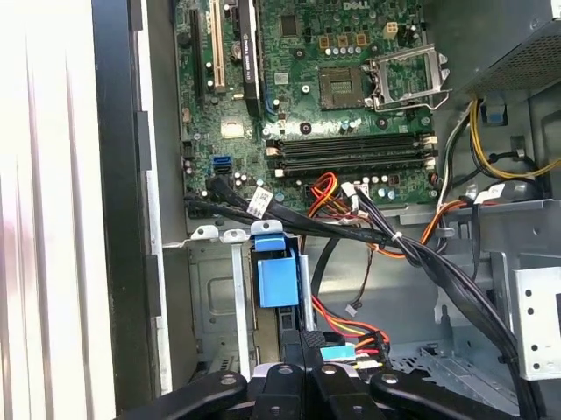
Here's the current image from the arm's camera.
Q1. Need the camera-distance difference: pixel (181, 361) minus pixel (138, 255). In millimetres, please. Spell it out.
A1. Ninety-two millimetres.

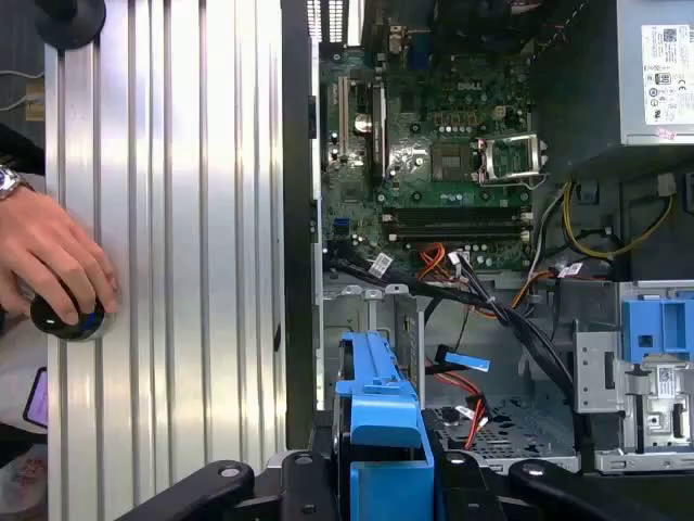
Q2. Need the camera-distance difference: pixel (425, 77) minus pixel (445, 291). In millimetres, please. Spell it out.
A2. Sixty-three millimetres.

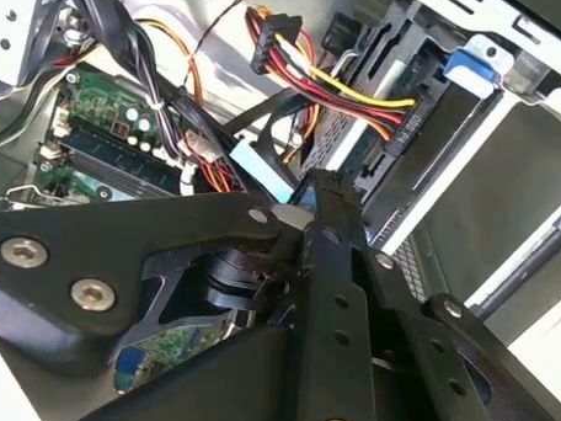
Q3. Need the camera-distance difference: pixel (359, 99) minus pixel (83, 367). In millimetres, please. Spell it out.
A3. One hundred ten millimetres.

